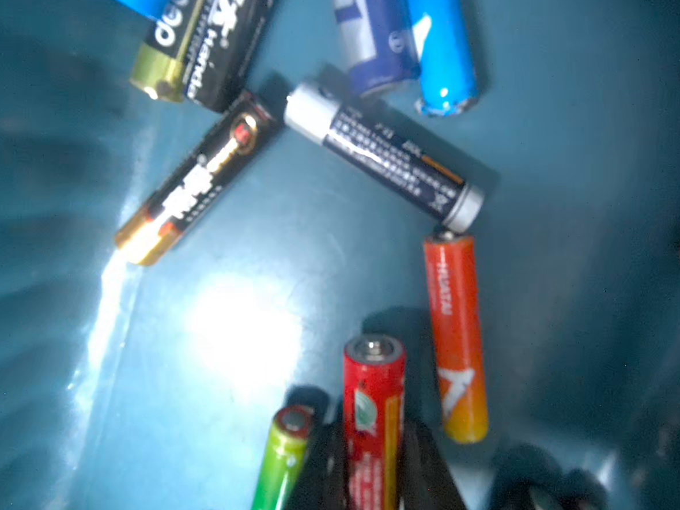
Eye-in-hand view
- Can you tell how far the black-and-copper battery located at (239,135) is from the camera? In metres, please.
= 0.078
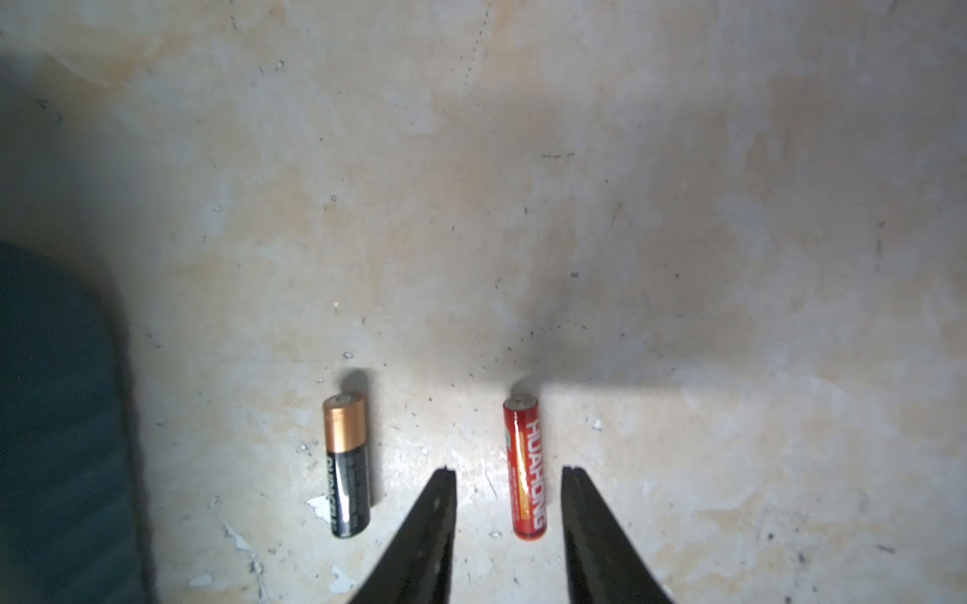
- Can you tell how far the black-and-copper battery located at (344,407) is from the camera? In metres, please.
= 0.121
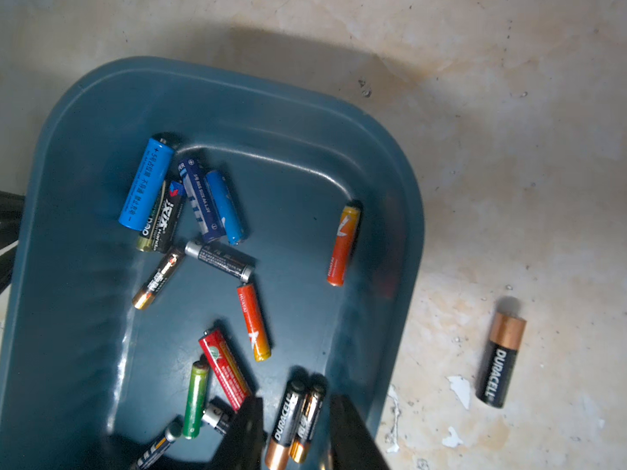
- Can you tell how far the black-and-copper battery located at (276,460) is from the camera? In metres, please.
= 0.174
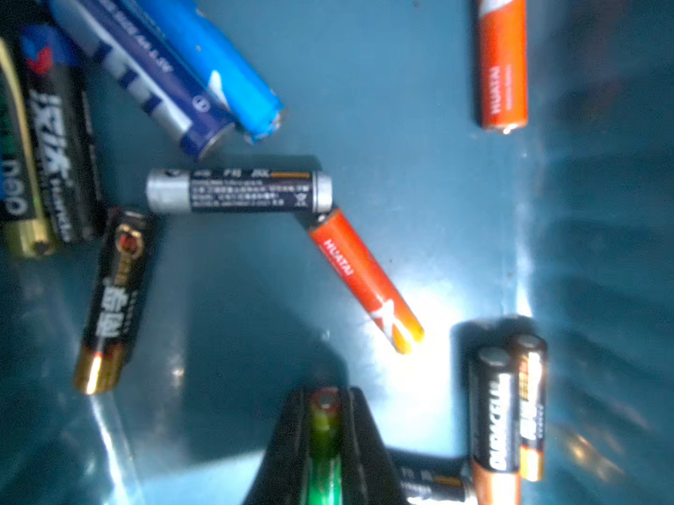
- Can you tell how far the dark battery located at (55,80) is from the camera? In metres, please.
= 0.069
